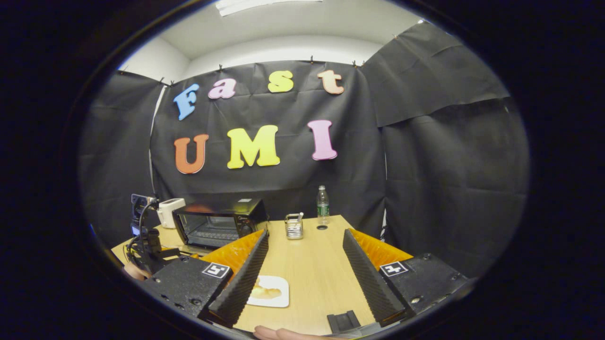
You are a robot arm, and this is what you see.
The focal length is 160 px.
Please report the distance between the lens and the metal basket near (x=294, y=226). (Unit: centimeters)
About 61.2 centimeters.
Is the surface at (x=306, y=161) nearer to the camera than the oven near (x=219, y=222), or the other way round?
The oven near (x=219, y=222).
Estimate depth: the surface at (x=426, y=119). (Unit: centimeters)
About 54.9 centimeters.
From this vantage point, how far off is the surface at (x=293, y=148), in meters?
About 0.984 meters.
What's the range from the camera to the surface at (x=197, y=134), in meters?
About 0.901 meters.
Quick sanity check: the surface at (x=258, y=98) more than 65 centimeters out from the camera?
Yes.
